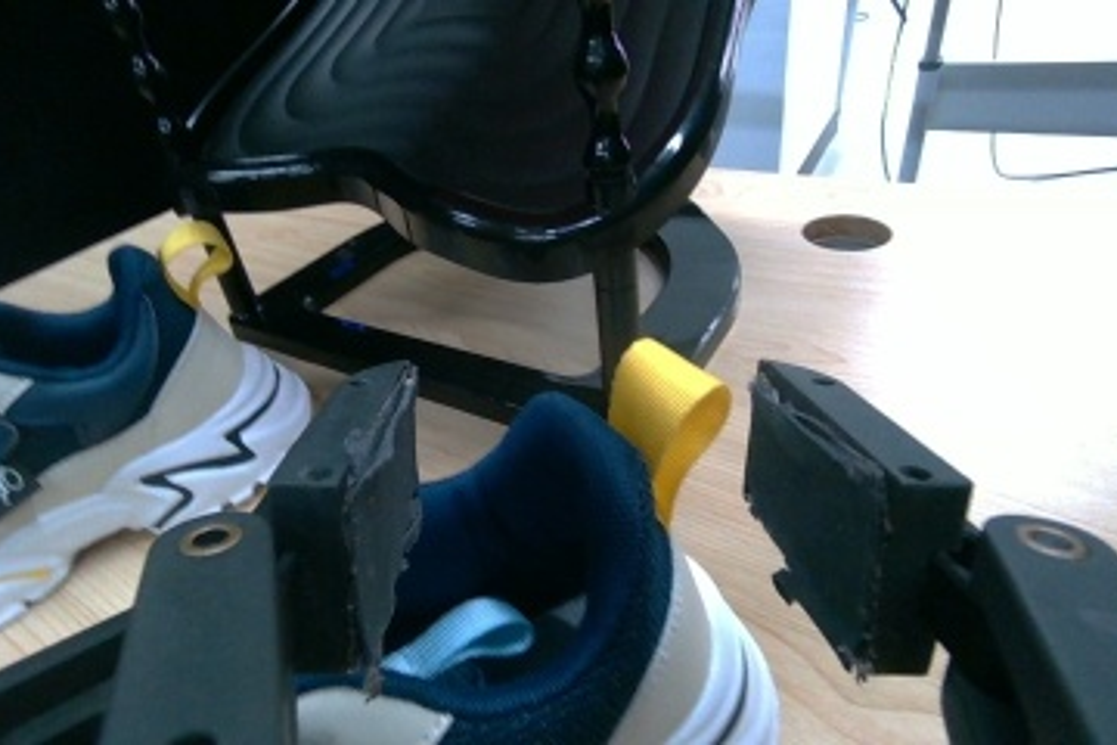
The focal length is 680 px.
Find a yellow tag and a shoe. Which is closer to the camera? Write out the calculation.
Yellow tag: pixel (671, 398), depth ≈ 13.1 cm
Shoe: pixel (85, 426), depth ≈ 24.1 cm
Compare the depths: 13.1 < 24.1
Closer: yellow tag
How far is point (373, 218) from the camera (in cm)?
52.2
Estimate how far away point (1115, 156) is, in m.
1.68
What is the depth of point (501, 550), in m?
0.17
